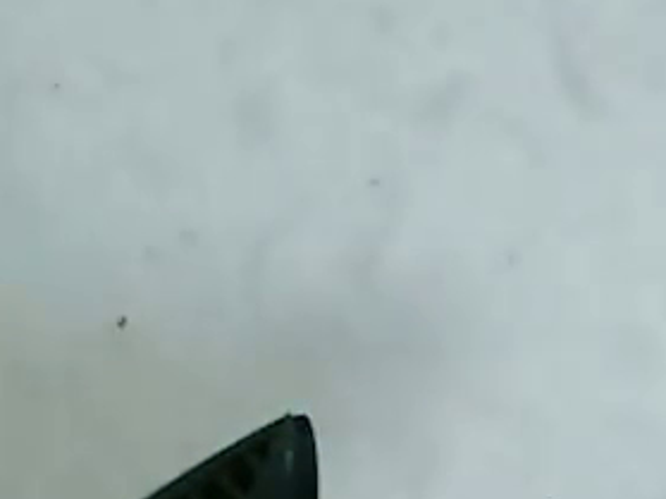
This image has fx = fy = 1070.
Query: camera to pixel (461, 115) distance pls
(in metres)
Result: Roughly 0.202 m from the viewpoint.
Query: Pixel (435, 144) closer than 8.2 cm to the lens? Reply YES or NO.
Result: NO
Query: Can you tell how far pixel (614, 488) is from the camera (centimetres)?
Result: The camera is 18.1 cm from pixel (614, 488).
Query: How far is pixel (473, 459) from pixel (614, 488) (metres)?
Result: Approximately 0.026 m.
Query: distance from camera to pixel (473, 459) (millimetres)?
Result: Pixel (473, 459) sits about 178 mm away.
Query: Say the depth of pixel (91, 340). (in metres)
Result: Depth: 0.173 m.
